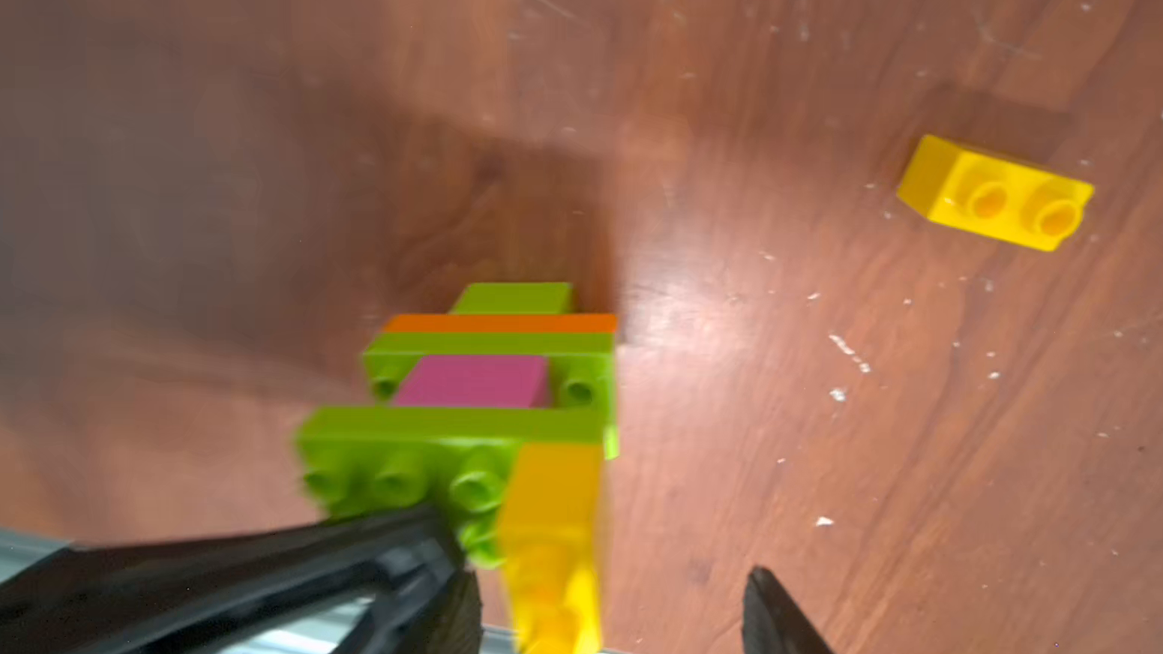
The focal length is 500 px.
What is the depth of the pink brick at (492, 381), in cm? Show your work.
Actual size: about 3.2 cm
Edges: (403, 381), (547, 381)
Size in the image = 547 - 403 = 144 px
Depth = focal length * actual size / size in the image = 500 * 3.2 / 144 = 11.1 cm
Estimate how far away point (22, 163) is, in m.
0.152
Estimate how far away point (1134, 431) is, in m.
0.167
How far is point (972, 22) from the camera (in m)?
0.119
